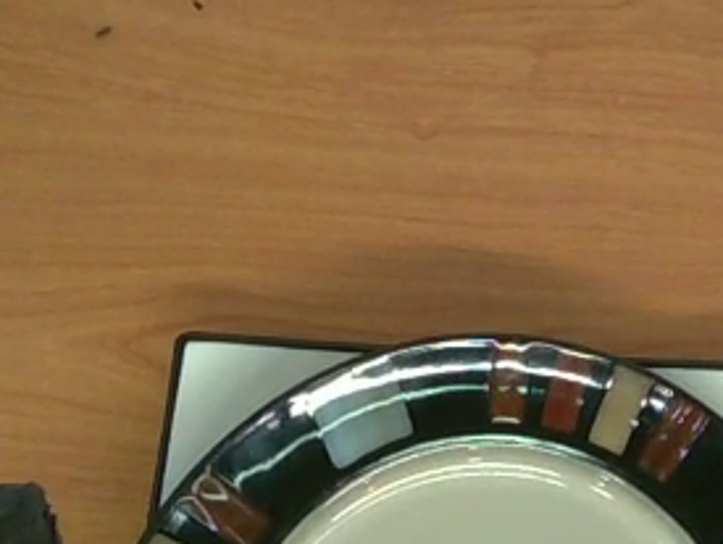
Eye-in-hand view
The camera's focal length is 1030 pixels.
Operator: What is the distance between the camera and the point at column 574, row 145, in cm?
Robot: Around 39.7 cm.
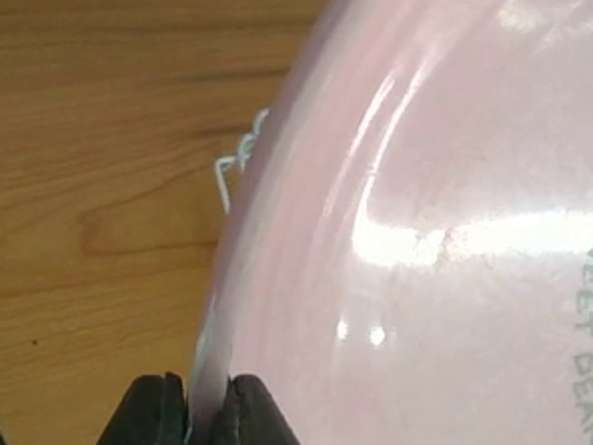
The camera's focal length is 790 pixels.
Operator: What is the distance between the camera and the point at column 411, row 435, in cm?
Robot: Around 12.1 cm.
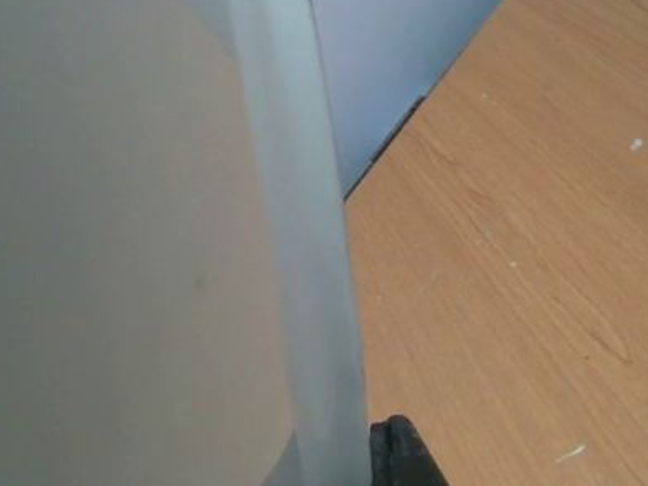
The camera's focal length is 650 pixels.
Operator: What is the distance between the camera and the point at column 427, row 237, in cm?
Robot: Around 52.1 cm.
